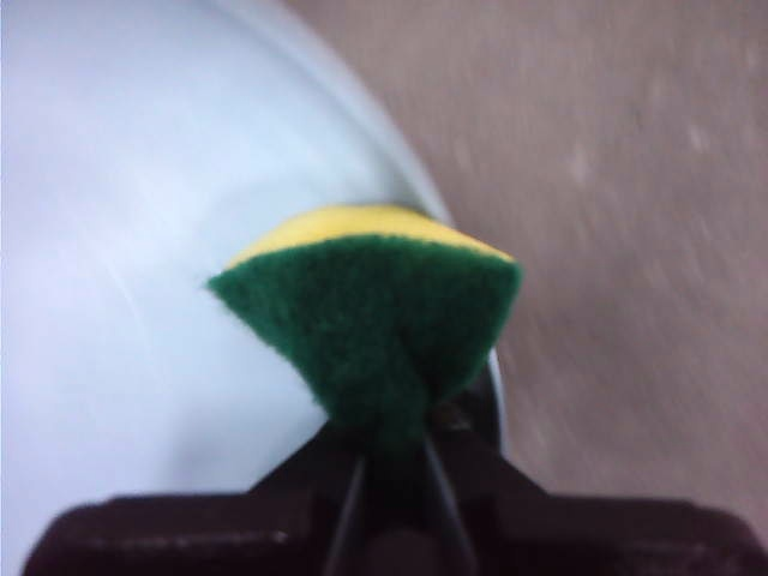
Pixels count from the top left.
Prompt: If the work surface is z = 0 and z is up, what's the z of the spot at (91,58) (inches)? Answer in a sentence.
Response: The spot at (91,58) is 4.9 inches above the work surface.

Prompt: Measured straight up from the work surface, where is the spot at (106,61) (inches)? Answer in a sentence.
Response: Measured up from the work surface, the spot at (106,61) is at 4.9 inches.

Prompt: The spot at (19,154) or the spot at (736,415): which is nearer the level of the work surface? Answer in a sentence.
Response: Of the spot at (19,154) and the spot at (736,415), the spot at (736,415) is lower.

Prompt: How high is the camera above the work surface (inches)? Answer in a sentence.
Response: The camera is 11.4 inches above the work surface.

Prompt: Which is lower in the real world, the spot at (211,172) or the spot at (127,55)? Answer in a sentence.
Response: Of the spot at (211,172) and the spot at (127,55), the spot at (211,172) is lower.

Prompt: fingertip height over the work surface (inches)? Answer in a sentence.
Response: The tool tip's height over the work surface is 6.1 inches.

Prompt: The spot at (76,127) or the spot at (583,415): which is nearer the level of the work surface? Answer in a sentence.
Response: Of the spot at (76,127) and the spot at (583,415), the spot at (583,415) is lower.

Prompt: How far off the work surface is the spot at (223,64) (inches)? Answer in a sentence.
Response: The spot at (223,64) is 4.8 inches above the work surface.

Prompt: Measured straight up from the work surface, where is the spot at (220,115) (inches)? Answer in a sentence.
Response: Measured up from the work surface, the spot at (220,115) is at 4.4 inches.

